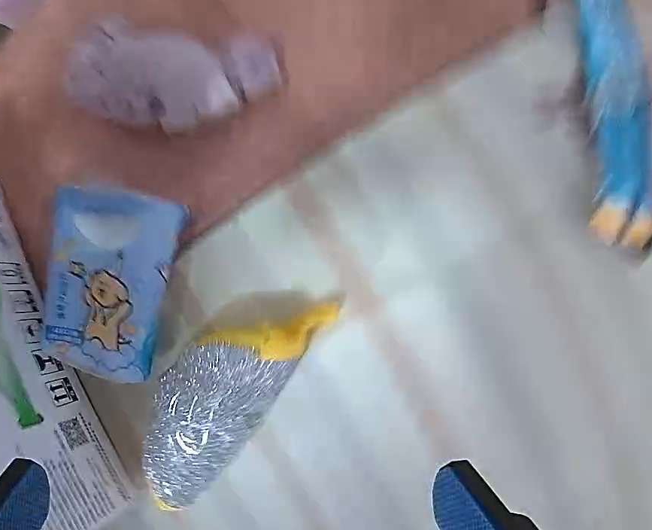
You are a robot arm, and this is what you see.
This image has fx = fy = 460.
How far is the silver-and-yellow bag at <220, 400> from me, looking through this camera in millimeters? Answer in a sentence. The estimated depth of the silver-and-yellow bag at <220, 400> from the camera is 205 millimeters.
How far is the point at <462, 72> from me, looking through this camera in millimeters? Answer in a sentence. The estimated depth of the point at <462, 72> from the camera is 224 millimeters.
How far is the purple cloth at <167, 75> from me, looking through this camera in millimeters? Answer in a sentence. The estimated depth of the purple cloth at <167, 75> from the camera is 211 millimeters.
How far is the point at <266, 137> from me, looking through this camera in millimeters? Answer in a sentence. The estimated depth of the point at <266, 137> from the camera is 242 millimeters.
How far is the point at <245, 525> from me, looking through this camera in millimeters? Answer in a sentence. The estimated depth of the point at <245, 525> from the camera is 243 millimeters.
